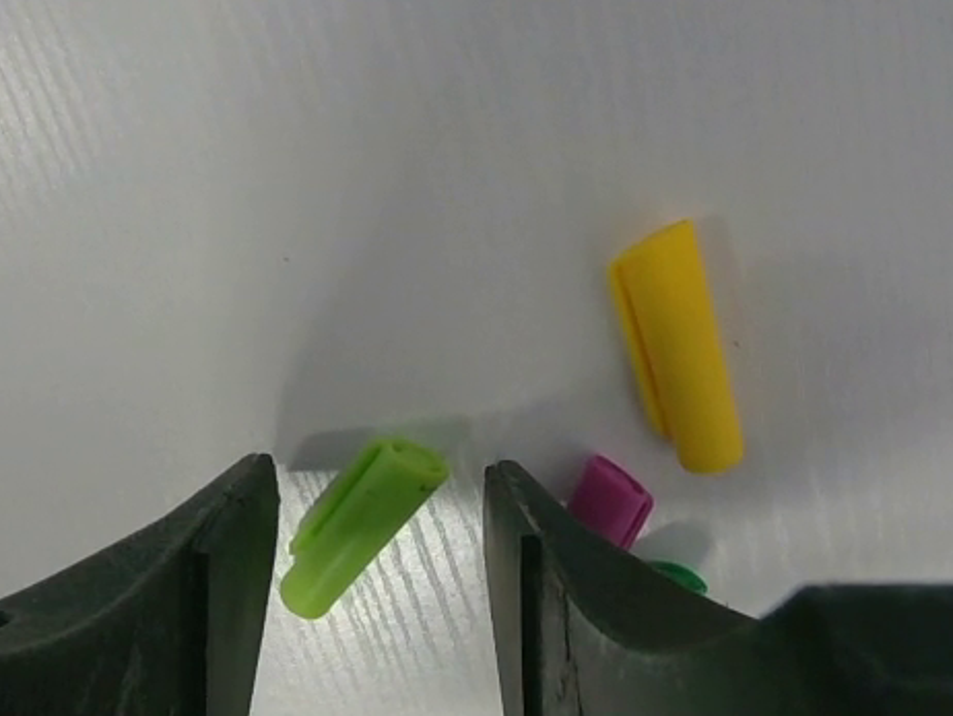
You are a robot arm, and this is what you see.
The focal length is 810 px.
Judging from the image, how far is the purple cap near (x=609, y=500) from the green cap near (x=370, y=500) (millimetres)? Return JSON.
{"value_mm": 42}
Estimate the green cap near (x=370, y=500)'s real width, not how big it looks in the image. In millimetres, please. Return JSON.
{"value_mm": 15}
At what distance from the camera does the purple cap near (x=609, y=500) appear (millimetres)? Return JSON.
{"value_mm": 141}
